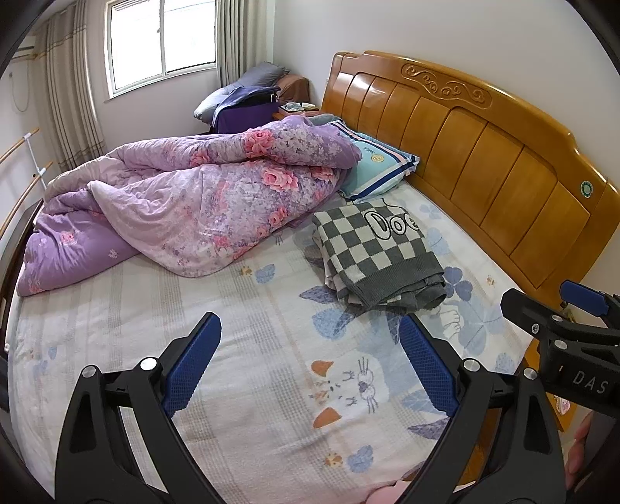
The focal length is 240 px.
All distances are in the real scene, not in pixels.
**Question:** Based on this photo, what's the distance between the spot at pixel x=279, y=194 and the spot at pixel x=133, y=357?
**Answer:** 69.7 cm.

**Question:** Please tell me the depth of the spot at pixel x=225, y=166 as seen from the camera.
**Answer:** 82.4 cm.

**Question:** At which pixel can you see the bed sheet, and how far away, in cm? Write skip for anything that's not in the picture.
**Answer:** x=240, y=388, 45.9 cm

